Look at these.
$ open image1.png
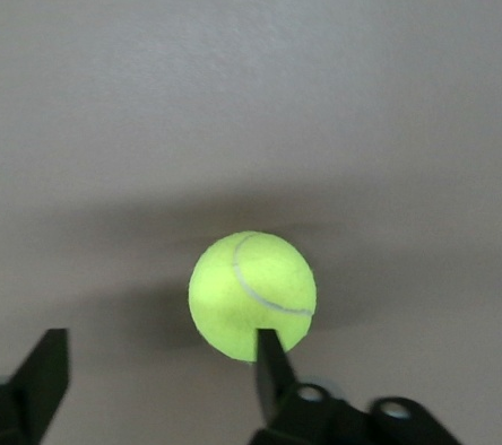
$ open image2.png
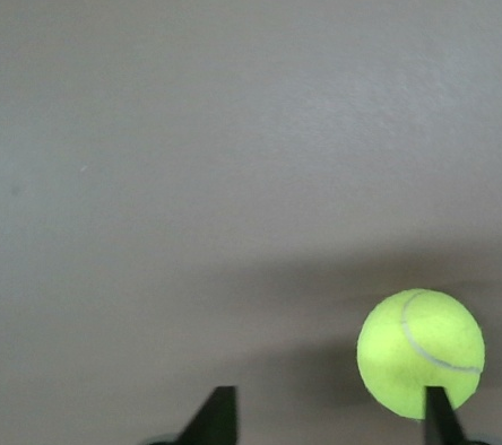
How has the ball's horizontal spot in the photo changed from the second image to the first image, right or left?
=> left
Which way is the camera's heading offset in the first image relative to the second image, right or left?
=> right
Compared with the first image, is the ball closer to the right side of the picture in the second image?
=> yes
